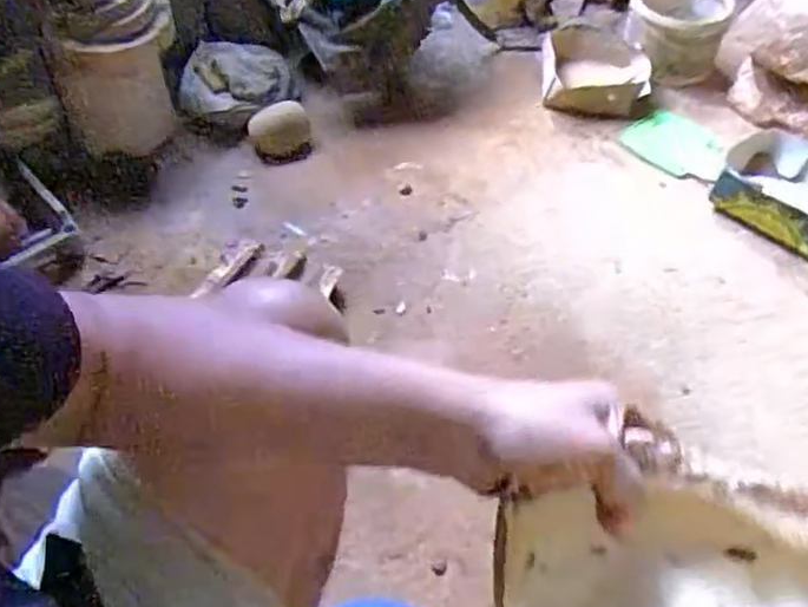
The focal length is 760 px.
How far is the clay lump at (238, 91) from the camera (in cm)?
140.7
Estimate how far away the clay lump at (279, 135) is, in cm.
134.3
